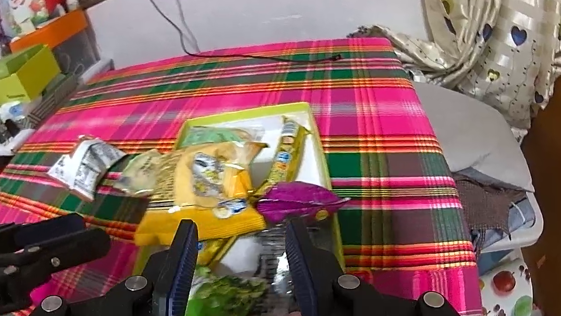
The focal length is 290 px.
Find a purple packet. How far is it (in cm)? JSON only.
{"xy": [304, 200], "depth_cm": 19.8}
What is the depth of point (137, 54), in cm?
89.2
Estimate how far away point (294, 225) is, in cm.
10.9
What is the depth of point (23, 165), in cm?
46.2
